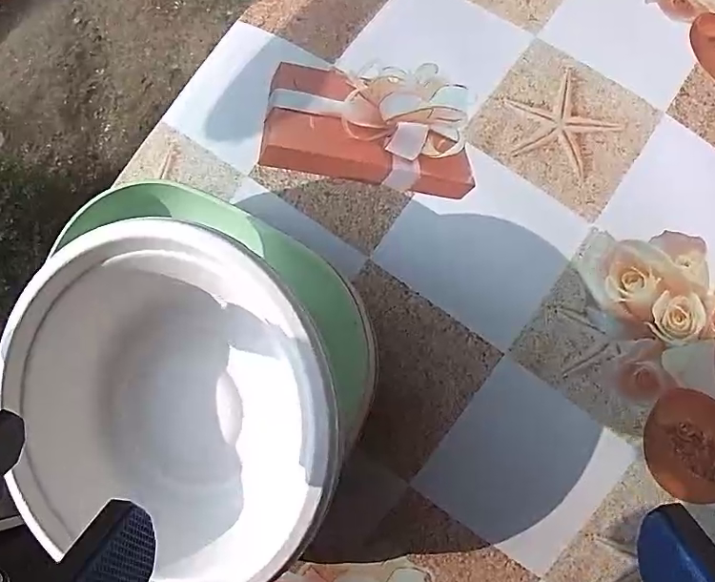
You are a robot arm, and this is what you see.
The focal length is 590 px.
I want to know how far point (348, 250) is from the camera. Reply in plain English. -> Depth: 23.6 centimetres.
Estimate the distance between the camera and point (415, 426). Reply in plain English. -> About 22.1 centimetres from the camera.
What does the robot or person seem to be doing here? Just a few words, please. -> Handling a white bowl
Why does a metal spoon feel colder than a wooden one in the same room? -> Metal conducts heat away from your hand faster than wood does.
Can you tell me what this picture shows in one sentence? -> A white bowl and a light green dish sit near the gripper's jaws over a sunlit checkered tablecloth printed with roses, starfish and a gift box, with bare ground off to the side.
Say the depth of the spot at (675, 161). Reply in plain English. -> Its depth is about 21.1 centimetres.
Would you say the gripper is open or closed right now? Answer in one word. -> Open
